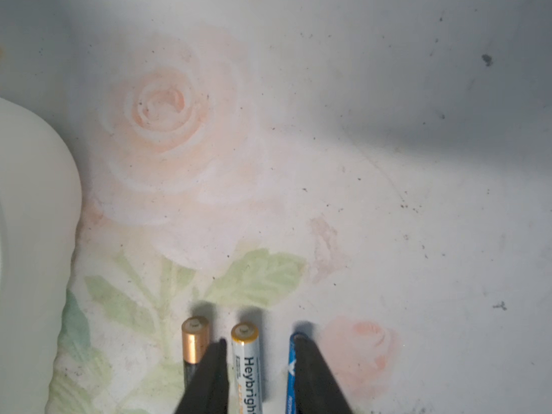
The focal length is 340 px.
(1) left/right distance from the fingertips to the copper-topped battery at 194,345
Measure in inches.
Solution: 1.1 inches to the left
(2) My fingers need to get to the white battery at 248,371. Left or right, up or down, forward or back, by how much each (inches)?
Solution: 0.1 inches to the left; 3.0 inches down; 1.8 inches forward
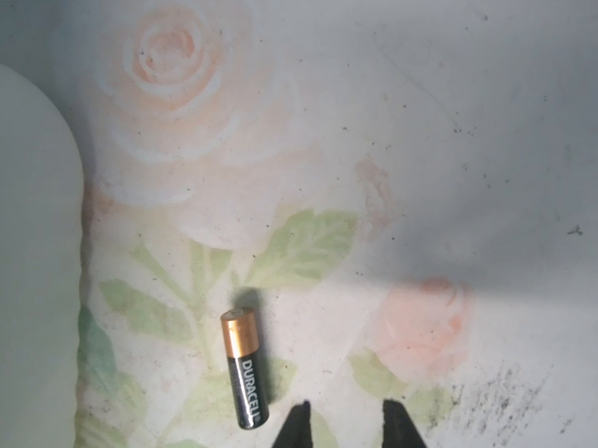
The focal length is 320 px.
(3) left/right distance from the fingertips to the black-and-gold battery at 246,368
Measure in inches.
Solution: 1.5 inches to the left
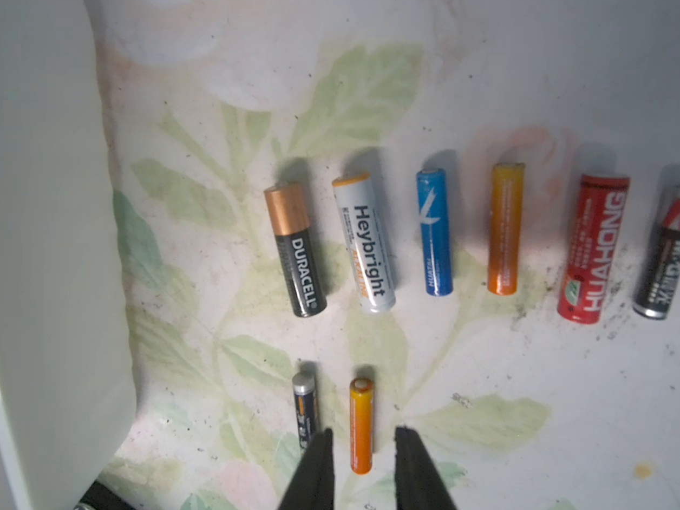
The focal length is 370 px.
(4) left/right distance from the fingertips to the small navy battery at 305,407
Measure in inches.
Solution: 0.9 inches to the left
